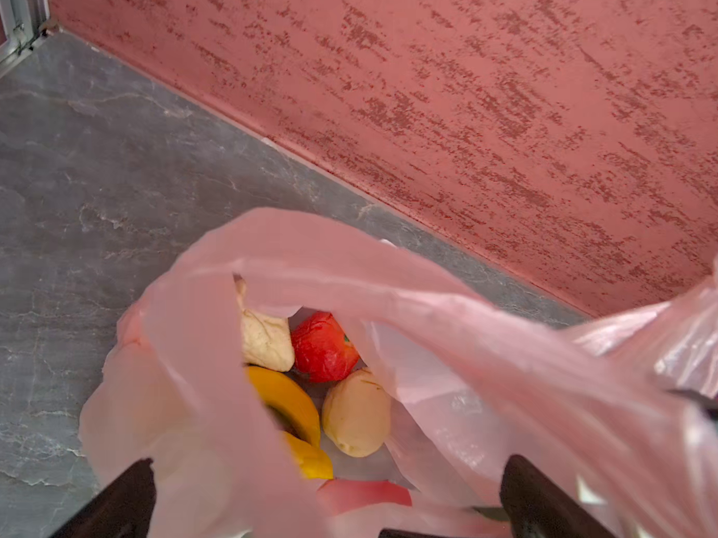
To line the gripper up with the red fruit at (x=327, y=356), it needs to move 2 millimetres right.
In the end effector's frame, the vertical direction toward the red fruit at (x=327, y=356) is down.
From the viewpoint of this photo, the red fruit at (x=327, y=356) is 324 millimetres away.
